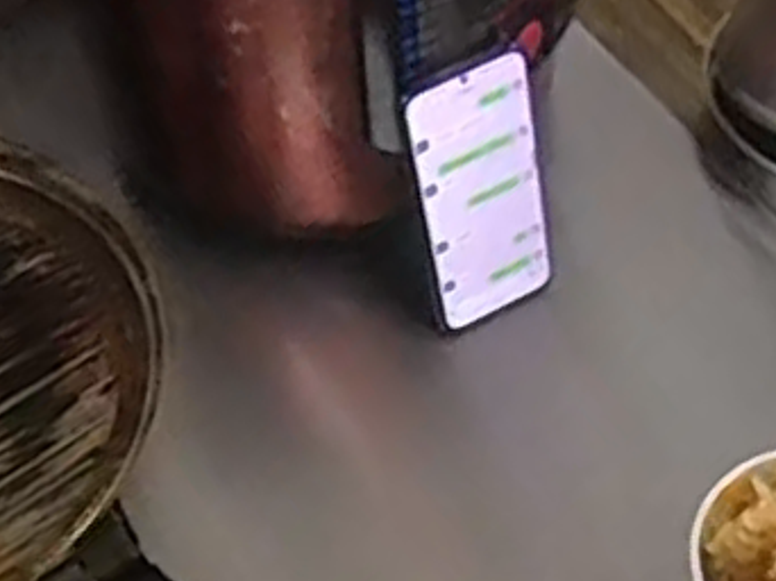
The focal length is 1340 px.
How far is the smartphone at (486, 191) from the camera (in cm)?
73.2
